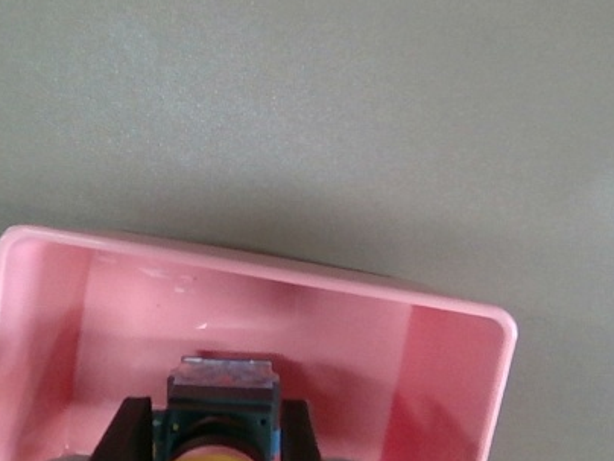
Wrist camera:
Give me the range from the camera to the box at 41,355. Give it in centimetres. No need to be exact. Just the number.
19
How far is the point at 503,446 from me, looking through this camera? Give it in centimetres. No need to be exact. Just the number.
25
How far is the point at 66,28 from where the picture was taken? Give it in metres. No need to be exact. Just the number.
0.22
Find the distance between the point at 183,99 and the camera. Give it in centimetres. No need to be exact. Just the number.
22
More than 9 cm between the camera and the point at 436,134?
Yes
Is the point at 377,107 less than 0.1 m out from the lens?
No
